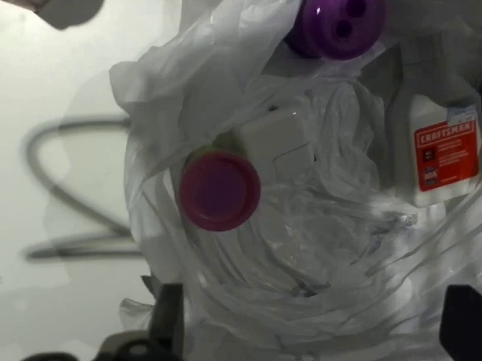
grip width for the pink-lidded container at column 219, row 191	5.1 centimeters
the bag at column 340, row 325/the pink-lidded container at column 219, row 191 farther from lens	The bag
